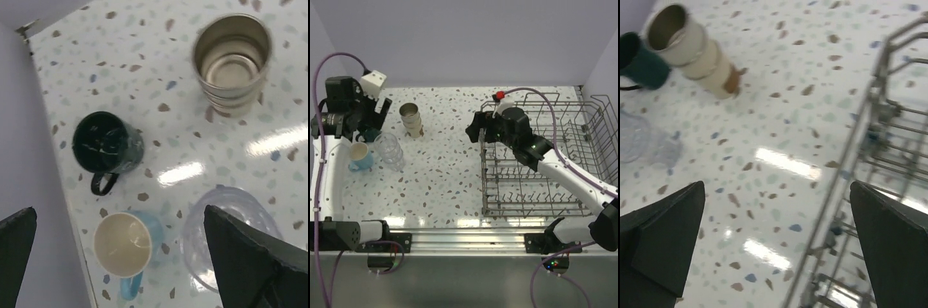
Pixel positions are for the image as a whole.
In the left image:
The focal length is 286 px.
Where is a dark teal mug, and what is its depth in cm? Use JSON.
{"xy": [106, 143], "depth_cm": 48.4}
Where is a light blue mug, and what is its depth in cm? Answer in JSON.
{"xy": [126, 246], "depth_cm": 42.7}
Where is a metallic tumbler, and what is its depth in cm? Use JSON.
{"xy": [232, 62], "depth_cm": 35.0}
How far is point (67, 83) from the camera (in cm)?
52.9
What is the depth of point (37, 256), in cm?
44.9
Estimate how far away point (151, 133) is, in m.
0.466
